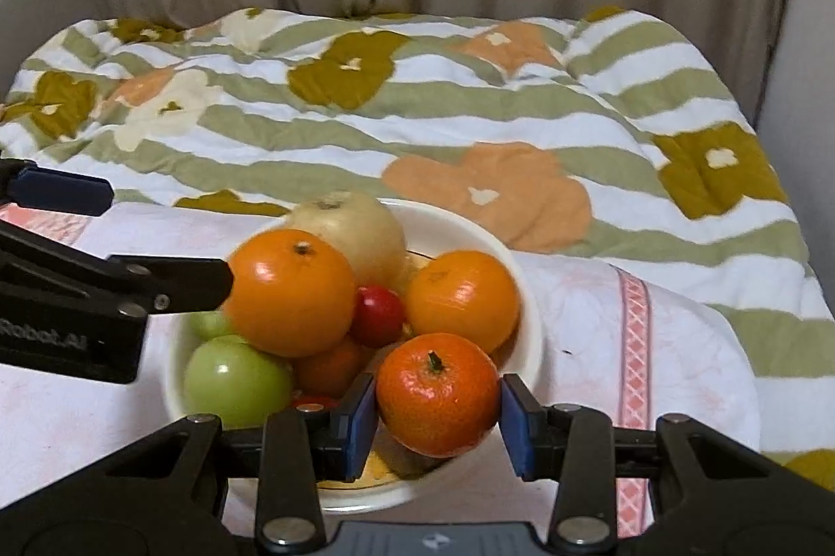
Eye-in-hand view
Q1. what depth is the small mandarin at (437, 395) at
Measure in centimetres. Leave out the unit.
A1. 12.7

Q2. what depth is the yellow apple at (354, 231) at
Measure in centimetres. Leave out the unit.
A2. 25.6

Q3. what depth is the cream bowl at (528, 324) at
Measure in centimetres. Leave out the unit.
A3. 24.4

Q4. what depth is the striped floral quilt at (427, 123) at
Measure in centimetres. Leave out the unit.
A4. 76.8

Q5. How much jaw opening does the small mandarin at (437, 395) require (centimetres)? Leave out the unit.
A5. 3.4

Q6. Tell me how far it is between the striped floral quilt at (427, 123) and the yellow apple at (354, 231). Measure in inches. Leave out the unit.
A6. 21.8

